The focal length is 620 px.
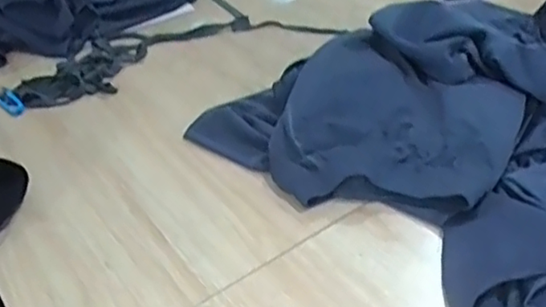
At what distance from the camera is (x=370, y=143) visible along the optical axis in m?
0.751

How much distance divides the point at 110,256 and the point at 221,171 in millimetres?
184

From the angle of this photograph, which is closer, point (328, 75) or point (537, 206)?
point (537, 206)

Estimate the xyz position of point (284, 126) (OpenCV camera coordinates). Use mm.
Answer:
(15, -34, 780)

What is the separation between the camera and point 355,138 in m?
0.757

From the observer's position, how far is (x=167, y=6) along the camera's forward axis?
1.217 metres

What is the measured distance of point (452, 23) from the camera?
834mm

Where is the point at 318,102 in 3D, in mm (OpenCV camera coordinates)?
(58, -65, 787)

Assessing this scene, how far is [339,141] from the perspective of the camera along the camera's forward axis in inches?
29.68

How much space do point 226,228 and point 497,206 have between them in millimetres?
302

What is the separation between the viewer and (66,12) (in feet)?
3.744

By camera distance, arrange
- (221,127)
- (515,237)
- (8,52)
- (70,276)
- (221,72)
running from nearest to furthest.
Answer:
(515,237) → (70,276) → (221,127) → (221,72) → (8,52)

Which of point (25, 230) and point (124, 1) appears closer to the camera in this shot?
point (25, 230)

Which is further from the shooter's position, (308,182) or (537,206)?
(308,182)

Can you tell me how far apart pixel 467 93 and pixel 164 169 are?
1.307 feet

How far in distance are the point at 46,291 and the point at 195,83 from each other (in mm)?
435

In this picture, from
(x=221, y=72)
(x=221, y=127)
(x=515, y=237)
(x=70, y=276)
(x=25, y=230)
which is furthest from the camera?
(x=221, y=72)

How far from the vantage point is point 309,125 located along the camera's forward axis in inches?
30.40

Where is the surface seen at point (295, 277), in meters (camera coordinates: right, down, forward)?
(0.024, 0.131, 0.645)

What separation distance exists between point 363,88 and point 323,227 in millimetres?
197

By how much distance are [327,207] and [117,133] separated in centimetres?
36.2

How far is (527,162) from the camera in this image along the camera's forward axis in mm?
681

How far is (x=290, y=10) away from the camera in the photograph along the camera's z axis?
46.21 inches
